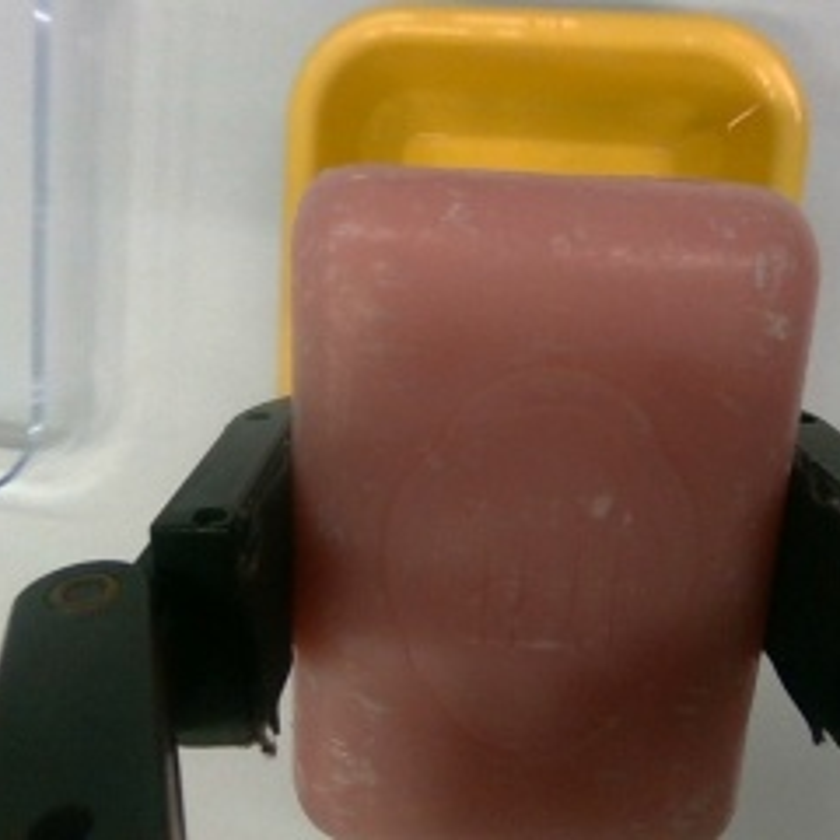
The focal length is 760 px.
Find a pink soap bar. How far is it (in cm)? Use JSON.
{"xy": [554, 323], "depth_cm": 7.3}
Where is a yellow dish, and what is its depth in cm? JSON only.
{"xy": [572, 92], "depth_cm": 14.4}
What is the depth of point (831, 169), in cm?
16.2
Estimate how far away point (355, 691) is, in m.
0.083
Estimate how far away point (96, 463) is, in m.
0.194
